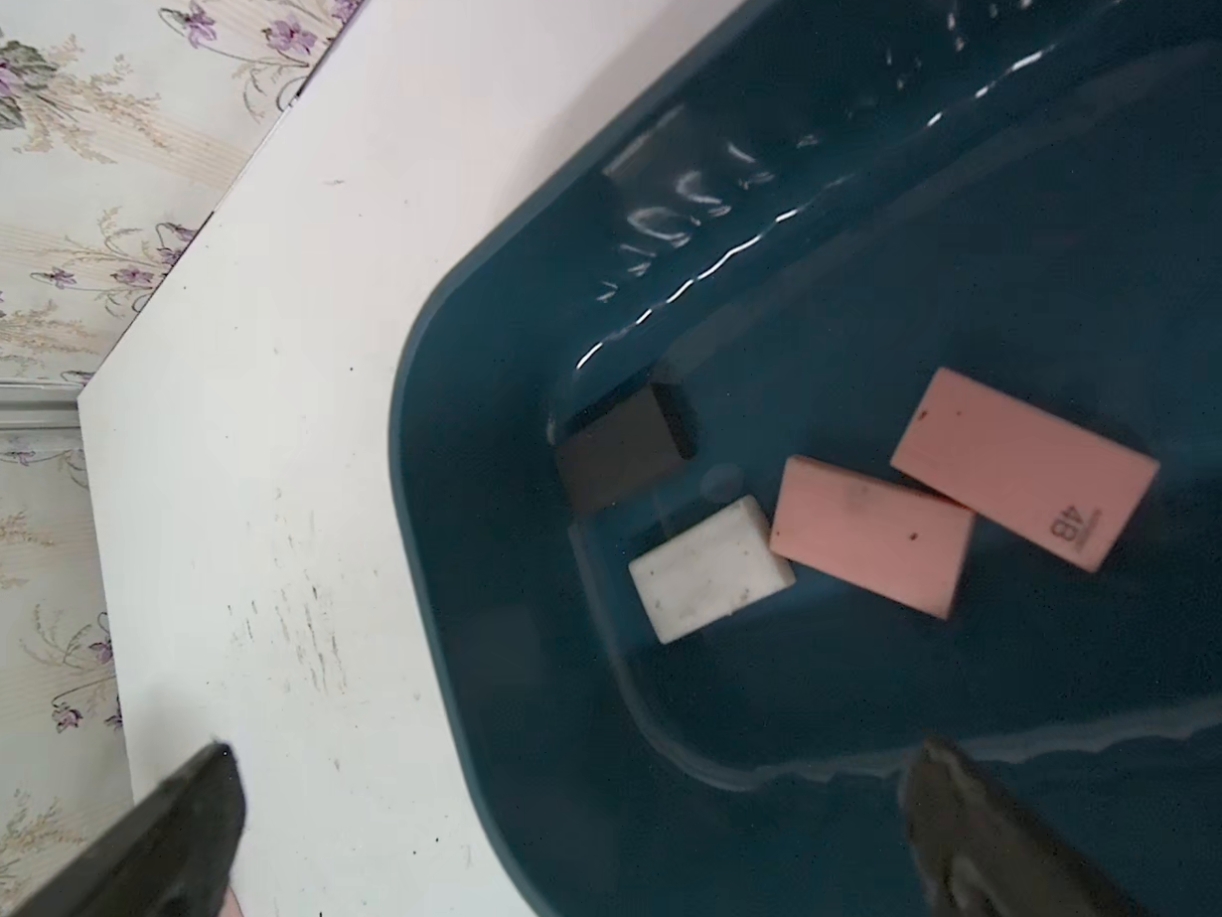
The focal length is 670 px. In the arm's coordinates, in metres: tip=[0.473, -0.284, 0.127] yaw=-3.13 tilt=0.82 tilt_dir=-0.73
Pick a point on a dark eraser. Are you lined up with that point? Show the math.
Dark eraser: at (631, 445)
Where the gripper would land if it went straight down: (827, 615)
Offset right in the image: about -0.057 m
Offset up in the image: about 0.043 m
Image right, in the arm's axes = (cos(yaw), sin(yaw)) = (cos(-3.13), sin(-3.13)) = (-1.000, -0.012)
Image up, in the arm's axes = (-sin(yaw), cos(yaw)) = (0.012, -1.000)
Move = offset right * image right + offset up * image up = -0.057 * (-1.000, -0.012) + 0.043 * (0.012, -1.000) = (0.058, -0.042) m
Goal = tip + move = (0.473, -0.284) + (0.058, -0.042) = (0.531, -0.326) m
Length of the move = sqrt(0.058^2 + (-0.042)^2) = 0.072 m
Lined up (within 0.02 m)? 0.072 >= 0.02, so no
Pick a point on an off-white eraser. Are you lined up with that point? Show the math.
Off-white eraser: at (717, 565)
Where the gripper would land if it went straight down: (827, 615)
Offset right in the image: about -0.028 m
Offset up in the image: about 0.010 m
Image right, in the arm's axes = (cos(yaw), sin(yaw)) = (cos(-3.13), sin(-3.13)) = (-1.000, -0.012)
Image up, in the arm's axes = (-sin(yaw), cos(yaw)) = (0.012, -1.000)
Move = offset right * image right + offset up * image up = -0.028 * (-1.000, -0.012) + 0.010 * (0.012, -1.000) = (0.028, -0.010) m
Goal = tip + move = (0.473, -0.284) + (0.028, -0.010) = (0.501, -0.294) m
Length of the move = sqrt(0.028^2 + (-0.010)^2) = 0.030 m
Lined up (within 0.02 m)? 0.030 >= 0.02, so no
